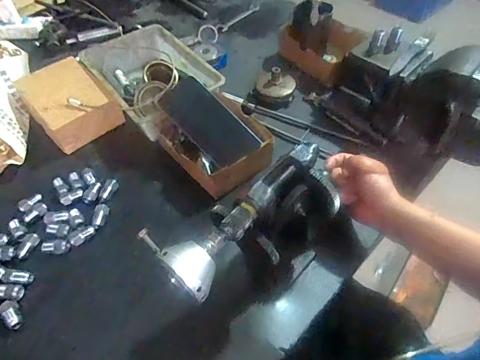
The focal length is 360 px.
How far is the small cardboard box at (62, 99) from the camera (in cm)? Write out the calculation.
Edge pixels: (49, 65), (92, 140)
Actual size ≈ 15.2 cm
Apparent size = sqrt((92 - 49)^2 + (140 - 65)^2) = 86 px
Distance from the camera = focal length * actual size / apparent size = 360 * 15.2 / 86 = 63.6 cm
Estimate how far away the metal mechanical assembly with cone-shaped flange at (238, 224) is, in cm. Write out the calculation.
Edge pixels: (162, 265), (328, 174)
Actual size ≈ 18.4 cm
Apparent size = sqrt((328 - 162)^2 + (265 - 174)^2) = 189 px
Distance from the camera = focal length * actual size / apparent size = 360 * 18.4 / 189 = 35.0 cm
